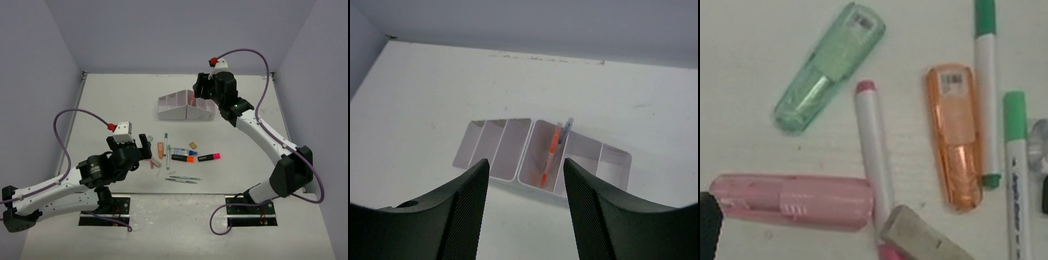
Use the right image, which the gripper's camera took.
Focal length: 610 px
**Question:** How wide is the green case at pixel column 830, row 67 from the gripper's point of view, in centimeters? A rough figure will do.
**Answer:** 2 cm

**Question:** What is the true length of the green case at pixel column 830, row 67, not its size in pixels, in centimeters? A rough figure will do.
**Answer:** 8 cm

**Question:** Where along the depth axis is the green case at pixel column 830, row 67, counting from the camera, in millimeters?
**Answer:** 337 mm

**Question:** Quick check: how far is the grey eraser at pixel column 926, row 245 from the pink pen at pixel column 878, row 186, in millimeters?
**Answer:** 42 mm

